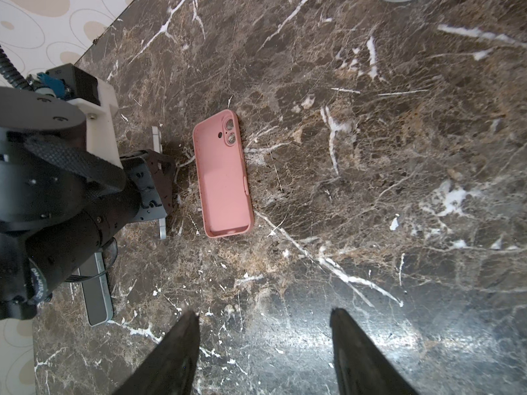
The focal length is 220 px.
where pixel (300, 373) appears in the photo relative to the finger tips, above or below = below
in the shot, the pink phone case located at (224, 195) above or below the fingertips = above
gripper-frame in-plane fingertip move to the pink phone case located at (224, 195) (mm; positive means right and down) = (-55, 41)
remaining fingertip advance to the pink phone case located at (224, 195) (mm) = 199
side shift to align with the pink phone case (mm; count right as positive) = -55
